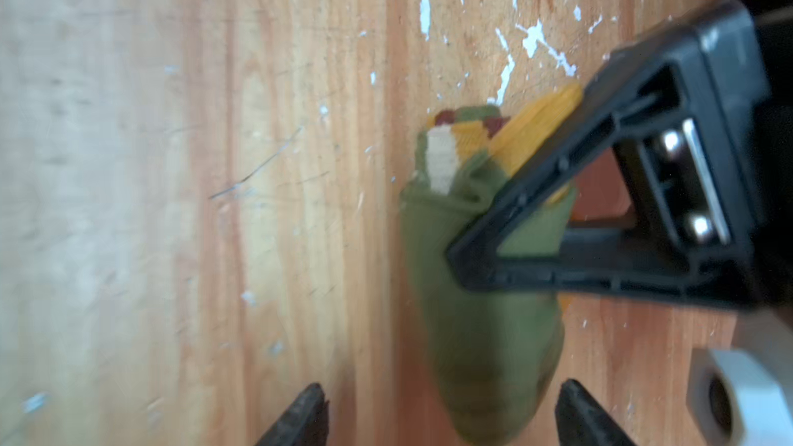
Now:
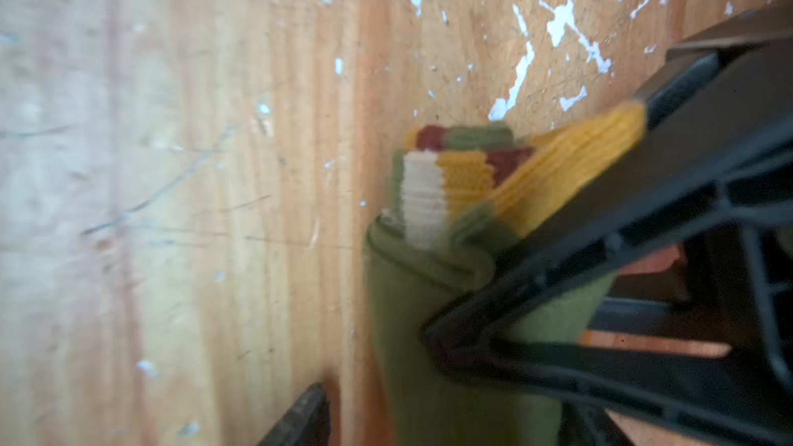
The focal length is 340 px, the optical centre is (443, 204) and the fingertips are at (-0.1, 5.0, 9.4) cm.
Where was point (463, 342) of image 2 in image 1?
[475, 256]
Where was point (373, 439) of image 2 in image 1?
[408, 367]
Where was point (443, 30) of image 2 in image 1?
[445, 49]
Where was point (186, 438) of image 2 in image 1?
[274, 354]
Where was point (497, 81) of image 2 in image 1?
[487, 84]
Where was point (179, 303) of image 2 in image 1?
[269, 250]
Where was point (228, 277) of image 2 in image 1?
[301, 232]
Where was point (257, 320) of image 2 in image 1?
[321, 265]
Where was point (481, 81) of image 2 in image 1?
[475, 85]
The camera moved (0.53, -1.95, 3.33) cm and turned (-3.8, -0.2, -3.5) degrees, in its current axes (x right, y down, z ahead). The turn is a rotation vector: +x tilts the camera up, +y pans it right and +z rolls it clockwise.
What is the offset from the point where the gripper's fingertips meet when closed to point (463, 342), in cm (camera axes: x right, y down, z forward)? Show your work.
Match in image 1: (475, 256)
Lens distortion: small
With the camera's turn undone = (475, 256) rotated by (3.8, 0.2, 3.5) degrees = (473, 235)
Shift in y = 235 - 342 = -107 px
Pixels from centre = 235 - 204 = 31 px
Depth = (focal length × move down - pixels from centre × move ahead) / shift = (340 × (-1.95) - 31 × 3.33) / (-107) = (-663 - 103.23) / (-107) = -766.23 / (-107) = 7.2 cm
Right of the camera ≈ 0.4 cm
Down from the camera ≈ 2.7 cm
From the fingertips = (right, down, depth) - fingertips = (0.4, 2.7, 7.2) - (-0.1, 5.0, 9.4) = (0.5, -2.3, -2.2) cm
Between the fingers? no
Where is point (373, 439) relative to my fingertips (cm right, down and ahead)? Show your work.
Match in image 1: (408, 367)
Lens distortion: small
With the camera's turn undone = (408, 367) rotated by (3.8, 0.2, 3.5) degrees = (401, 338)
Shift in y = 338 - 439 = -101 px
Pixels from centre = 338 - 204 = 134 px
Depth = (focal length × move down - pixels from centre × move ahead) / shift = (340 × (-1.95) - 134 × 3.33) / (-101) = (-663 - 446.22) / (-101) = -1109.22 / (-101) = 11.0 cm
Right of the camera ≈ -2.3 cm
Down from the camera ≈ 7.1 cm
From the fingertips = (right, down, depth) - fingertips = (-2.3, 7.1, 11.0) - (-0.1, 5.0, 9.4) = (-2.2, 2.1, 1.6) cm
Between the fingers? no
